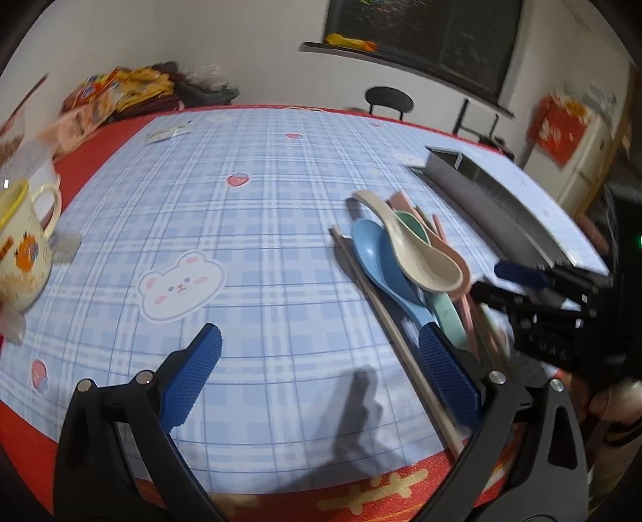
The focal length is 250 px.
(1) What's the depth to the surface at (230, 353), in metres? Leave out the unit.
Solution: 0.129
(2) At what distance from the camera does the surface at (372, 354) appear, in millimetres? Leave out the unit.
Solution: 142
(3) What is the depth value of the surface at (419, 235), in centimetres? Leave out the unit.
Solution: 19.6
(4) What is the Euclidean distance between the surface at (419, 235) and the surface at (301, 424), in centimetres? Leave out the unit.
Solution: 16.5
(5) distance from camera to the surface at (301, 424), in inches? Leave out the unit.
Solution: 4.3
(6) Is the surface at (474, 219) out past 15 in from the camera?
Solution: Nope
